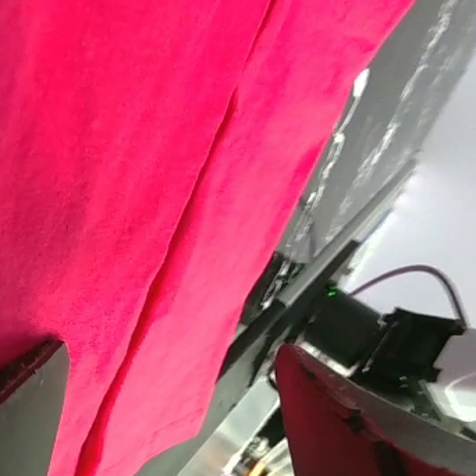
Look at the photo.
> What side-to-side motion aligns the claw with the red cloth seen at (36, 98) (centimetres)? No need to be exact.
left: 2 centimetres
